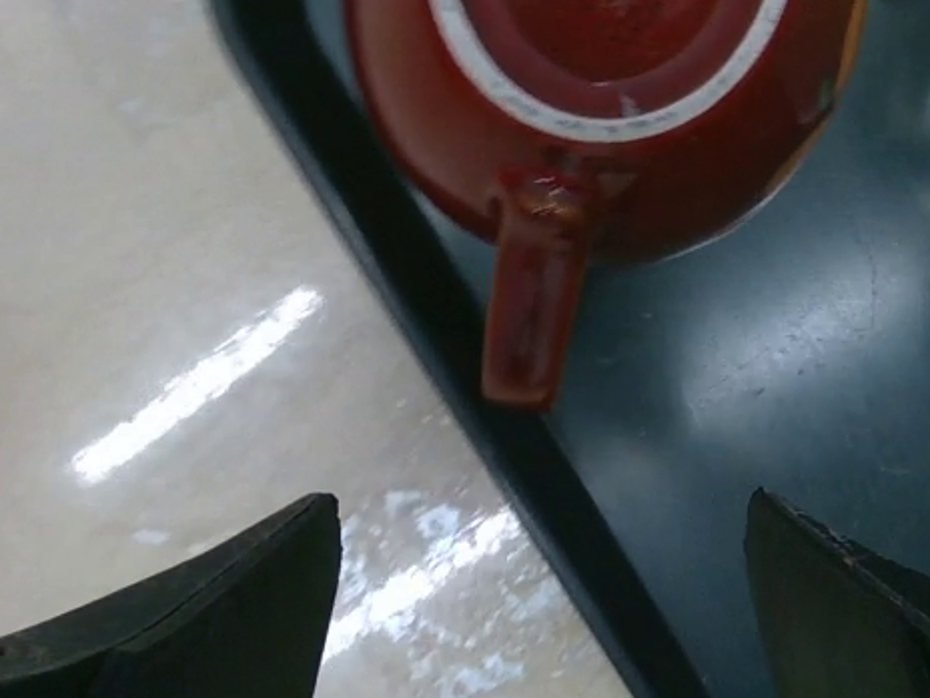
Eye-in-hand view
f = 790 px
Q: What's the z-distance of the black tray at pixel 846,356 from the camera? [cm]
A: 21.6 cm
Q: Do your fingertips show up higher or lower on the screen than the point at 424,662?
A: higher
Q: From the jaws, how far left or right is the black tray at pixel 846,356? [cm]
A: right by 8.3 cm
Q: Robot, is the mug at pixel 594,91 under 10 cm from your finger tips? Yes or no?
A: yes
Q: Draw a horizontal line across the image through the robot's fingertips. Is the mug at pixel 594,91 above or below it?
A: above
